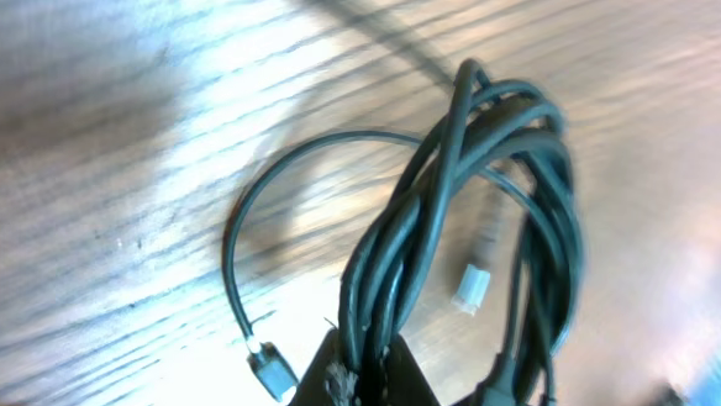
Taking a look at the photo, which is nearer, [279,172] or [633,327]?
[279,172]

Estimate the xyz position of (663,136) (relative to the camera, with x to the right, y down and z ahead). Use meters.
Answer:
(0.218, -0.048, 0.280)

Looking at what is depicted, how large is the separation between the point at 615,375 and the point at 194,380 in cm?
35.6

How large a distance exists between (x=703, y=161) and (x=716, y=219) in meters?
0.089

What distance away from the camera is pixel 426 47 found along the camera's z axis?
16.4 centimetres

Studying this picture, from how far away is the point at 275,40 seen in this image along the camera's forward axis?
135mm

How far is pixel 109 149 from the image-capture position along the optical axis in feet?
0.392

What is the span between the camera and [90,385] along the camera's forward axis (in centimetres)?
13.2

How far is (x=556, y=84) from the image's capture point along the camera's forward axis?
0.209 meters

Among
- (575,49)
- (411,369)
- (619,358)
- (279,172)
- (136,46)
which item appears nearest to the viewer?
(411,369)

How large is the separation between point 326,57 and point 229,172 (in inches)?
2.10

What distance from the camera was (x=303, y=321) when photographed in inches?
6.58

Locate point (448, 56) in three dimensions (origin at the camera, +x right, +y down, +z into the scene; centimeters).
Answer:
(3.8, -6.3, 17.1)

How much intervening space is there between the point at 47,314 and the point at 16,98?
0.063 meters

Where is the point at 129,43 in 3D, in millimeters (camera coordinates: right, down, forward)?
(-66, -45, 116)

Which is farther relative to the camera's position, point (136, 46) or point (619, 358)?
point (619, 358)

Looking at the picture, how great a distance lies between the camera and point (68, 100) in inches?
4.42

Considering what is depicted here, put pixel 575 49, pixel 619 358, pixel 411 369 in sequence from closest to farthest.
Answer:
pixel 411 369 < pixel 575 49 < pixel 619 358

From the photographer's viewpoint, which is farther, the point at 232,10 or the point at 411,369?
the point at 232,10

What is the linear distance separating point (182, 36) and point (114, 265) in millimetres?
74

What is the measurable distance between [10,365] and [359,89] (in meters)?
0.142

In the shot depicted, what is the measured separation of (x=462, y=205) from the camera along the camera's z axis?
0.644 ft

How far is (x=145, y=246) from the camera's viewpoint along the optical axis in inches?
5.12
